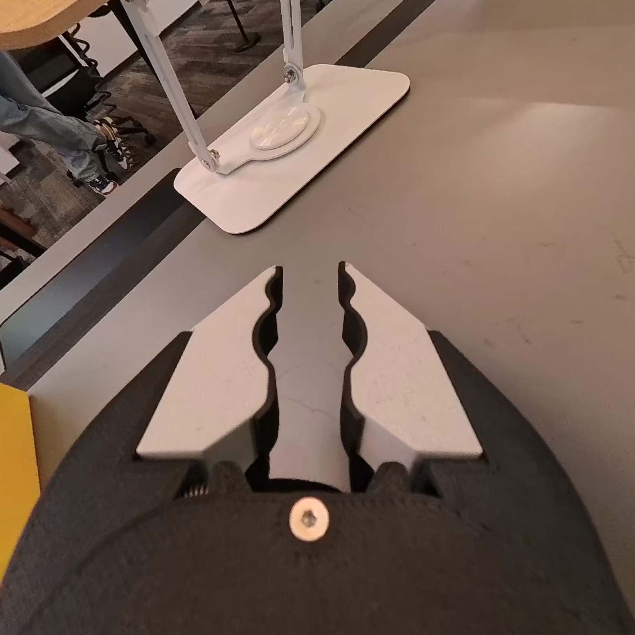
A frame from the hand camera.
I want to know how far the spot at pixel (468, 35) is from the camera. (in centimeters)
29.2cm
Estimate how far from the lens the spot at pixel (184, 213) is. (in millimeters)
307mm
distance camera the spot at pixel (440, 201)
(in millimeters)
212mm
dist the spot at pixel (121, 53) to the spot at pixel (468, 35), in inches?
179.1in
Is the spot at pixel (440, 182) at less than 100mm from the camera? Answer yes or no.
no
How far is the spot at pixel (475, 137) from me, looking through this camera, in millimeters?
230mm
